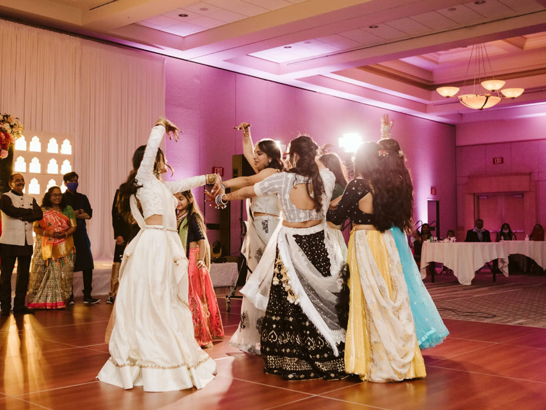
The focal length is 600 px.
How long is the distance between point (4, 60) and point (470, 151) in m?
13.4

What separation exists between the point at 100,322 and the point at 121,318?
268 centimetres

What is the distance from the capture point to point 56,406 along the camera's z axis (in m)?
3.15

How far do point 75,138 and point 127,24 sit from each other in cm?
196

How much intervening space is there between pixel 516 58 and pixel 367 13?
22.3 feet

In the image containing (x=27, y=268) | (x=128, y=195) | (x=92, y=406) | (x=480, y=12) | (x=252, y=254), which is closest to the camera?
(x=92, y=406)

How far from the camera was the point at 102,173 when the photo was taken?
9885 mm

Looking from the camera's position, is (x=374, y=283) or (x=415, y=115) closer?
(x=374, y=283)

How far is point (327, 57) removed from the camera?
11.4 m

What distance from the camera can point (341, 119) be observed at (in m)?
14.3

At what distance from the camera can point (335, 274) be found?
13.1ft

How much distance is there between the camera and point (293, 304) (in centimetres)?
387

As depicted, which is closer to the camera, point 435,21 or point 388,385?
point 388,385

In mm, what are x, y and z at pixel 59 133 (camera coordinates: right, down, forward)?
(-3306, -1102, 9242)

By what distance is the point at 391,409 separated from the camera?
313cm

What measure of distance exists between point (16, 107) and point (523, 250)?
962cm

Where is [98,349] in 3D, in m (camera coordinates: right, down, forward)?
(-1.38, 1.14, 4.74)

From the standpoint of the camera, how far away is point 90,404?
318 centimetres

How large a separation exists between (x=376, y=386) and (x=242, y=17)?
7.15 m

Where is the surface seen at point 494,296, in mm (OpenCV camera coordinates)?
(3250, 1339, 8917)

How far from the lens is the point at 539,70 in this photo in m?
13.6

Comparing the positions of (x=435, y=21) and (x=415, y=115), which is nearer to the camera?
(x=435, y=21)

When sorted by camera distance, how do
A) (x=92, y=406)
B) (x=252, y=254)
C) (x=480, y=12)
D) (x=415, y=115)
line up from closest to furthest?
(x=92, y=406) → (x=252, y=254) → (x=480, y=12) → (x=415, y=115)
